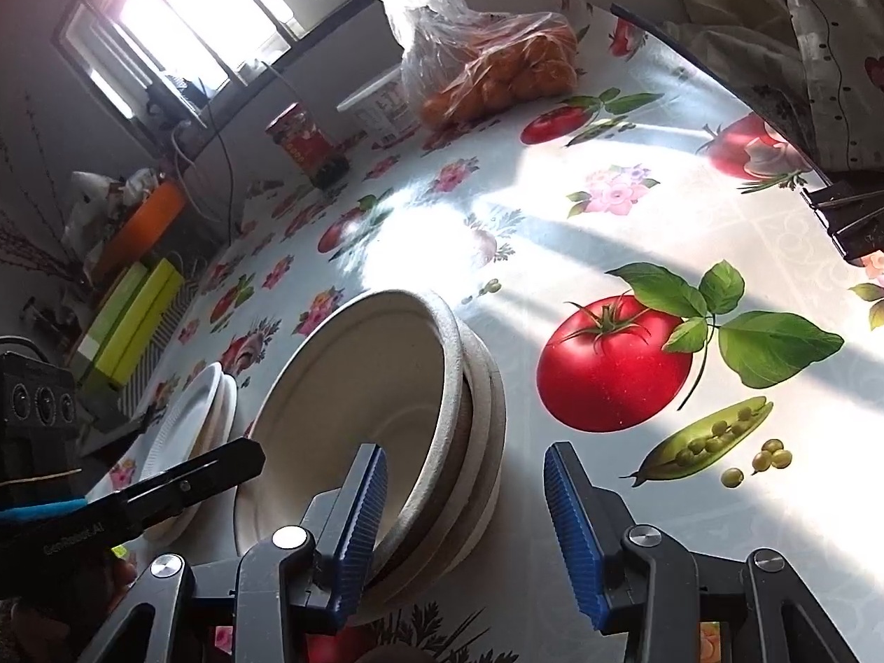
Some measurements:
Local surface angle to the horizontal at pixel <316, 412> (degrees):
49
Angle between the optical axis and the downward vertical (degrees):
53
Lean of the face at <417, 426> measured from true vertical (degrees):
68
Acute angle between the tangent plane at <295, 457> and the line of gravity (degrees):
41
